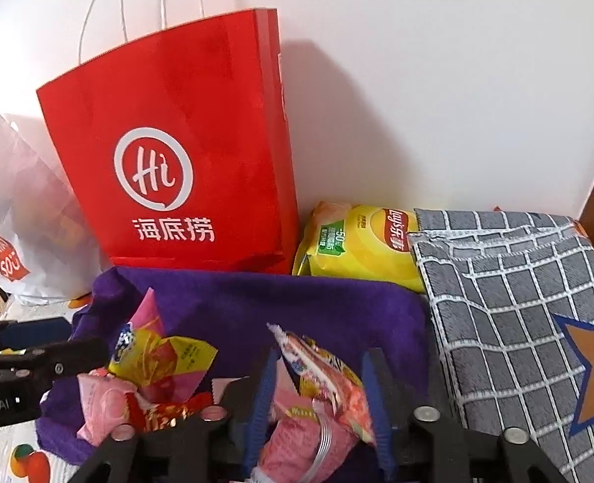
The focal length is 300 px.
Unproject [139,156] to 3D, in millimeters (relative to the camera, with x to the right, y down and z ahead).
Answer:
(-136, -77, 231)

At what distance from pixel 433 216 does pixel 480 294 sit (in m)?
0.10

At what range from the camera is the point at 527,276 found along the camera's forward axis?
25.8 cm

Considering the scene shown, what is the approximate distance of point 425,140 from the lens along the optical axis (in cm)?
31.4

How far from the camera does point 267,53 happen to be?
0.19 meters

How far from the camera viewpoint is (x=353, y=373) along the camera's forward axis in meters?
0.22

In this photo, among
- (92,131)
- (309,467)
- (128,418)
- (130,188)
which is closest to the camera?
(309,467)

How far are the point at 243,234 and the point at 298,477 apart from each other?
0.20 m

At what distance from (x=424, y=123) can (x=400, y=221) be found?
117mm

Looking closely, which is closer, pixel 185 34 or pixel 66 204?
pixel 185 34

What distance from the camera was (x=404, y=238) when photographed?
31.6 centimetres

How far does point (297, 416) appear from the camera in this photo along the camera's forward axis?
15.9cm

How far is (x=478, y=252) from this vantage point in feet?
0.92

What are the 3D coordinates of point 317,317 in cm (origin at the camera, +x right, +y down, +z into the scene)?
(1.9, 7.2, 28.2)

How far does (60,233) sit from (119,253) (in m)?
0.09

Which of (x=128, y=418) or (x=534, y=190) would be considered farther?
(x=534, y=190)

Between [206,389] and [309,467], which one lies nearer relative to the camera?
[309,467]

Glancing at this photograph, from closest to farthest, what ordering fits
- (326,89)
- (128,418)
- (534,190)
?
(128,418)
(326,89)
(534,190)

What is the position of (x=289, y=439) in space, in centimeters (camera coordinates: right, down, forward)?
(-0.6, 11.6, 15.2)

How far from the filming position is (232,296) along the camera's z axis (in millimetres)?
305

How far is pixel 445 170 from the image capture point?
0.33m

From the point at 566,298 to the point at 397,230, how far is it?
0.21m

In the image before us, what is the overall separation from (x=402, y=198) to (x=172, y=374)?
322mm
